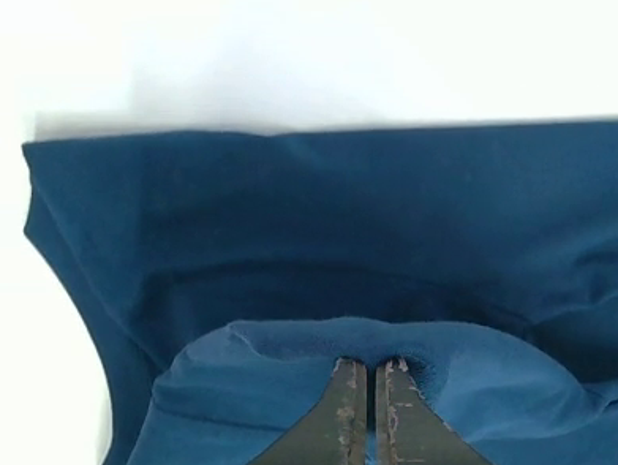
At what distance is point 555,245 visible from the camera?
30.2 cm

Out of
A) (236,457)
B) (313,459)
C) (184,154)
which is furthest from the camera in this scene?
(184,154)

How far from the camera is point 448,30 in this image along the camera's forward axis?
0.303 metres

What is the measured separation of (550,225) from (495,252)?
0.031m

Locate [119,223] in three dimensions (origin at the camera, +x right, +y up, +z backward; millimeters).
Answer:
(-92, 4, -313)

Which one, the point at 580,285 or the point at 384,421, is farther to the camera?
the point at 580,285

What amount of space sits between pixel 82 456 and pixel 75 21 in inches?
8.77

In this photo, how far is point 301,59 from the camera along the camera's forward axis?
0.307 meters

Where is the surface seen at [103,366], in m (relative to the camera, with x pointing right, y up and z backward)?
(-0.107, -0.070, -0.330)

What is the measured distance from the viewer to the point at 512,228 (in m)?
0.305

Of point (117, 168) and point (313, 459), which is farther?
point (117, 168)

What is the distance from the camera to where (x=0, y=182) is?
32.1cm

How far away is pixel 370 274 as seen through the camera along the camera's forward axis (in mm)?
315

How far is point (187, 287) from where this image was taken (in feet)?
1.046

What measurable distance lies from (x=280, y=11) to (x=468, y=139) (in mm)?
108

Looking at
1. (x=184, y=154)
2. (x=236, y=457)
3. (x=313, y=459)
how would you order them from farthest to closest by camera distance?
(x=184, y=154)
(x=236, y=457)
(x=313, y=459)

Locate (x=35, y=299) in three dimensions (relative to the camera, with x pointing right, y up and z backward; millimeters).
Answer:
(-140, -35, -330)

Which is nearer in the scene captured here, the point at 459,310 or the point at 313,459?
the point at 313,459

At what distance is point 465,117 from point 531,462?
0.186 meters

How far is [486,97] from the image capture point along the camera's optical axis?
1.003ft

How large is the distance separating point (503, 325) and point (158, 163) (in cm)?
19.0

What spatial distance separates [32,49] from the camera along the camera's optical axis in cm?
31.1

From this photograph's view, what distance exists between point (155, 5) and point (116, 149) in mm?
69
